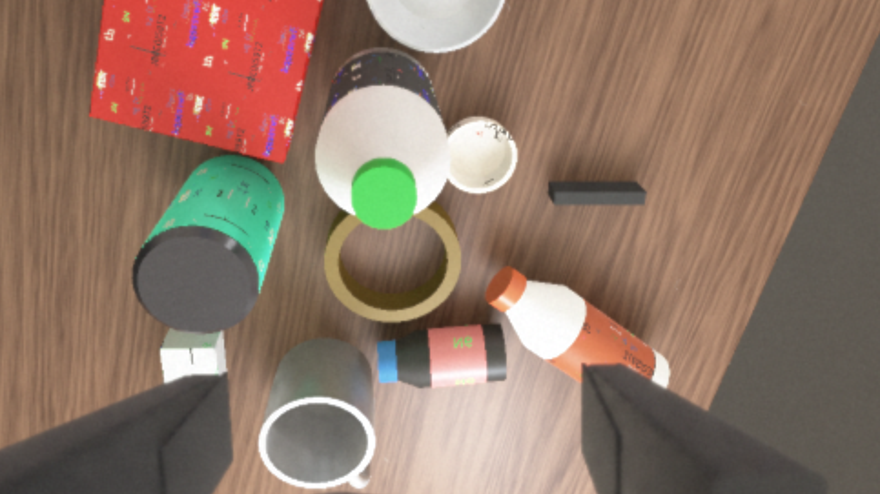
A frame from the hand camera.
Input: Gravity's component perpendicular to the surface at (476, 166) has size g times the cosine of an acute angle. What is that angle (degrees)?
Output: 2 degrees.
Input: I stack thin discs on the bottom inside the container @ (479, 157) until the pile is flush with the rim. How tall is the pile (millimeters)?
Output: 18 mm.
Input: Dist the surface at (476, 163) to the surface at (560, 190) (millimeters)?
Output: 61 mm.
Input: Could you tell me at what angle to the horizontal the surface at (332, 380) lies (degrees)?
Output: 89 degrees.
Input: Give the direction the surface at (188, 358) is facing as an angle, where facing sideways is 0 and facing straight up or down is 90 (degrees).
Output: 88 degrees.
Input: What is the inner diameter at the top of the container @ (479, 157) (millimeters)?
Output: 45 mm.
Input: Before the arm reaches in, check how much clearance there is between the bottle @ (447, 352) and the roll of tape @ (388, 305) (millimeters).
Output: 15 mm.
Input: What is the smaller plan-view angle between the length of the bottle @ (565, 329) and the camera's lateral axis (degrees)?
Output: 39 degrees.
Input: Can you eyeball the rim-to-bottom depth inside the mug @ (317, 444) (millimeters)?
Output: 68 mm.
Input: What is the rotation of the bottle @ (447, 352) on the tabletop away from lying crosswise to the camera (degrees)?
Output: 2 degrees.
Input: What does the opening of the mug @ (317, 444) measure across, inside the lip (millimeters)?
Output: 70 mm.
